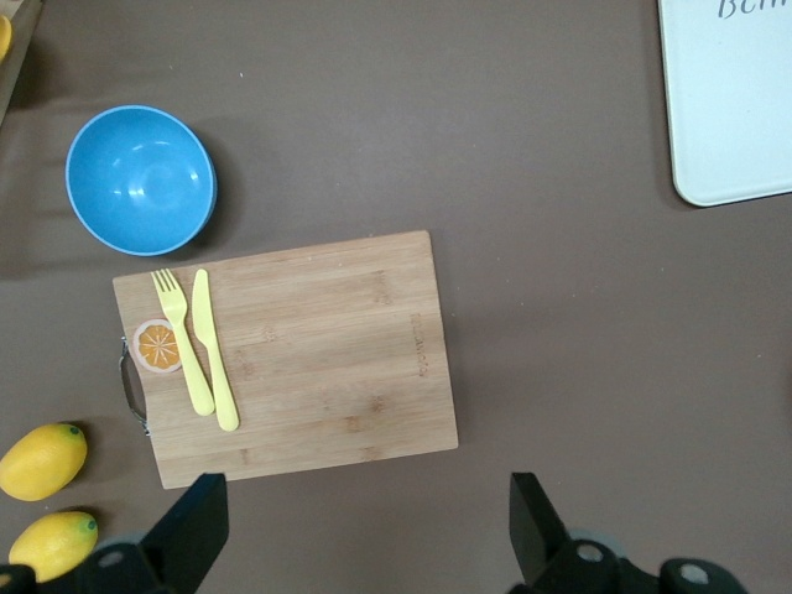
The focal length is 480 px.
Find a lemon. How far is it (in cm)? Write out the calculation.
Position in the image: (47, 457)
Edges: (22, 438), (63, 485)
Size in the image = √((63 − 22)² + (485 − 438)²) = 62 px
True size ≈ 6.3 cm
Depth = focal length × true size / size in the image = 480 × 6.3 / 62 = 48.8 cm
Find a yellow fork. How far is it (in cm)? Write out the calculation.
Position in the image: (168, 291)
Edges: (163, 270), (208, 414)
Size in the image = √((208 − 163)² + (414 − 270)²) = 151 px
True size ≈ 15.7 cm
Depth = focal length × true size / size in the image = 480 × 15.7 / 151 = 49.9 cm
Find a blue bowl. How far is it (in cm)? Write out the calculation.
Position in the image: (141, 182)
Edges: (89, 230), (190, 130)
Size in the image = √((190 − 89)² + (230 − 130)²) = 142 px
True size ≈ 13.3 cm
Depth = focal length × true size / size in the image = 480 × 13.3 / 142 = 45.0 cm
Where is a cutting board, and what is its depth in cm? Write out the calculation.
Position in the image: (331, 328)
Edges: (140, 382), (443, 338)
Size in the image = √((443 − 140)² + (382 − 338)²) = 306 px
True size ≈ 32.3 cm
Depth = focal length × true size / size in the image = 480 × 32.3 / 306 = 50.7 cm
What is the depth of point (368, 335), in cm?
49.8
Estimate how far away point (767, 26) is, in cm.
47.1
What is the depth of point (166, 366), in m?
0.498
